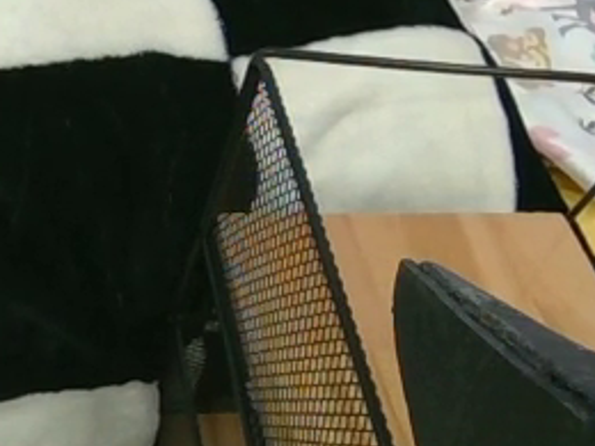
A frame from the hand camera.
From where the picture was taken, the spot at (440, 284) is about 13.9 cm away.
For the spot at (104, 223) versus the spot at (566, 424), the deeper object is the spot at (104, 223).
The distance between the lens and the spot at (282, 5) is 46.4 cm.
